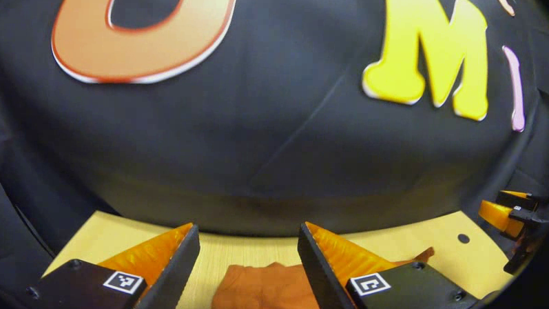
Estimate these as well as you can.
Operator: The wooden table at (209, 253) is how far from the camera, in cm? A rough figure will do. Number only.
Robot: 37
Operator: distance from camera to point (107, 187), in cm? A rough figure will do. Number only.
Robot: 30
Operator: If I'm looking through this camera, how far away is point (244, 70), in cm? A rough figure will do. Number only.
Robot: 24
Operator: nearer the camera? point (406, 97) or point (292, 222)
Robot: point (406, 97)
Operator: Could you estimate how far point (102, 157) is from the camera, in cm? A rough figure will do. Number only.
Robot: 26
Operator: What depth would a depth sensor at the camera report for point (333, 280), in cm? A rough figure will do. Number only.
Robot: 8
